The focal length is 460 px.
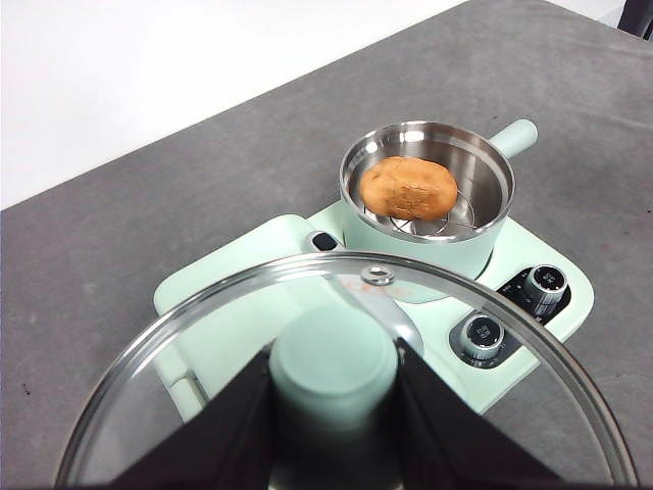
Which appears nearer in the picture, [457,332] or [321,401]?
[321,401]

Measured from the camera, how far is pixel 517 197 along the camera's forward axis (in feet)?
1.960

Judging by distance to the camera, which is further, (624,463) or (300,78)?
(300,78)

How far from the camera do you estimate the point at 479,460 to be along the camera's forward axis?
7.0 cm

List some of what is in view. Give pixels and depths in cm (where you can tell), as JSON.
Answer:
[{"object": "glass lid", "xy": [203, 347]}, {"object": "steamer", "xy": [429, 193], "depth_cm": 42.7}]

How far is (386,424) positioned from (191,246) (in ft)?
1.628

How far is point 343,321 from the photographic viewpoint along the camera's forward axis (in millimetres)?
117

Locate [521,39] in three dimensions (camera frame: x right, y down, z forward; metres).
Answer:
(0.338, -0.372, 0.840)

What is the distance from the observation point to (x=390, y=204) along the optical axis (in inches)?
16.83

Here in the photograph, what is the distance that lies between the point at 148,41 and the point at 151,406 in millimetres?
585

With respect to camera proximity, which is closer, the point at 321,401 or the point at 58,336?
the point at 321,401

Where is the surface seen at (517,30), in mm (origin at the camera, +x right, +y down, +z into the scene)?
(339, -398, 862)

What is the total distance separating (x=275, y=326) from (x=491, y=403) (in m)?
0.271

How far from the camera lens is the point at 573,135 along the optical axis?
0.669 meters

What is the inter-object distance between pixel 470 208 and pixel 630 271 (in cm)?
21.6

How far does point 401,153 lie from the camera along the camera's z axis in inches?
18.36

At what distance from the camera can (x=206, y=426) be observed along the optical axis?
0.267 ft

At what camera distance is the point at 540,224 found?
56.7cm
